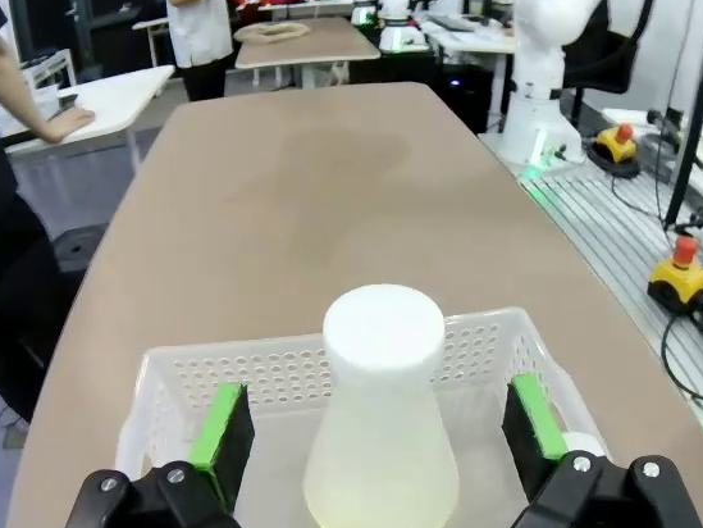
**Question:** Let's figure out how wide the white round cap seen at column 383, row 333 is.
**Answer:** Around 0.046 m across.

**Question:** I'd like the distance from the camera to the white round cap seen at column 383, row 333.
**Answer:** 0.174 m.

